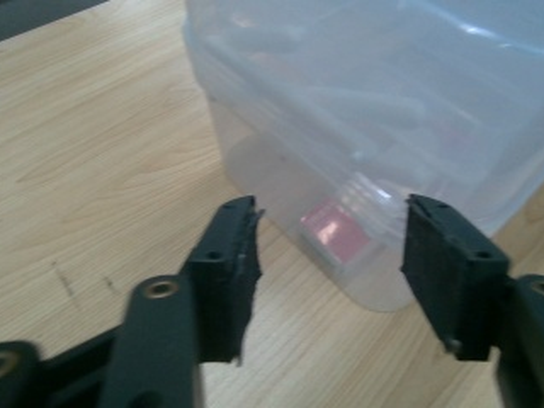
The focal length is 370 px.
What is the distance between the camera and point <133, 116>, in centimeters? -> 31.6 cm.
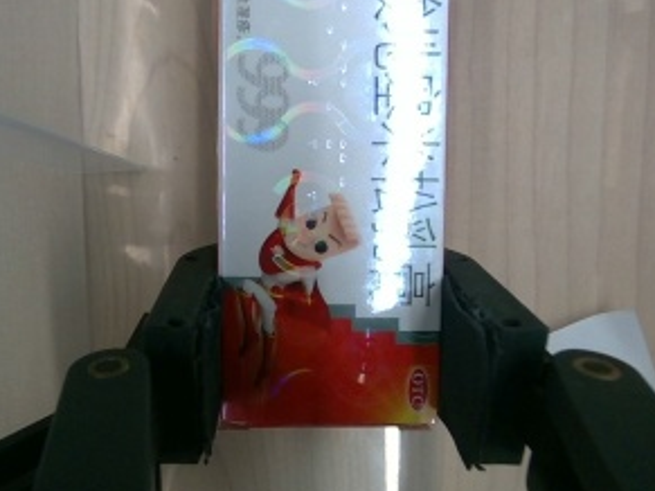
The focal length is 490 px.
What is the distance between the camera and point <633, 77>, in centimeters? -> 13.2 cm.
